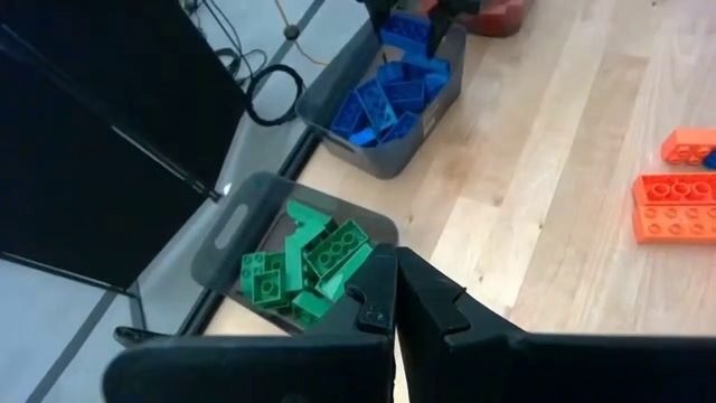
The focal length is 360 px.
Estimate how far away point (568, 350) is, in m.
0.035
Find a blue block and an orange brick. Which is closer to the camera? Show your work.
Blue block: pixel (371, 95), depth ≈ 47.4 cm
Orange brick: pixel (662, 189), depth ≈ 35.0 cm
Compare the depths: 35.0 < 47.4
Closer: orange brick
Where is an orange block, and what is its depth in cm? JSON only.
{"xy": [689, 143], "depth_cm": 35.0}
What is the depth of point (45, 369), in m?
1.488
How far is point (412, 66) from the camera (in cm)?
48.7
